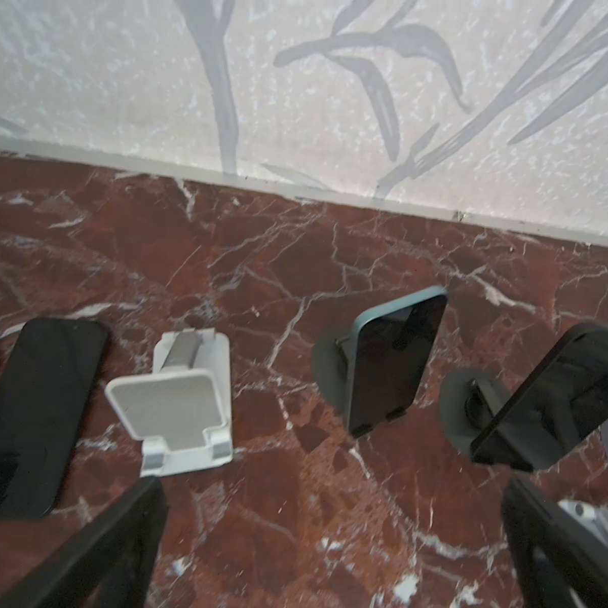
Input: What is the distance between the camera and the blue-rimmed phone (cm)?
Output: ~23.5cm.
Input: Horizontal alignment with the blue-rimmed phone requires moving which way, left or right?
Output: Right.
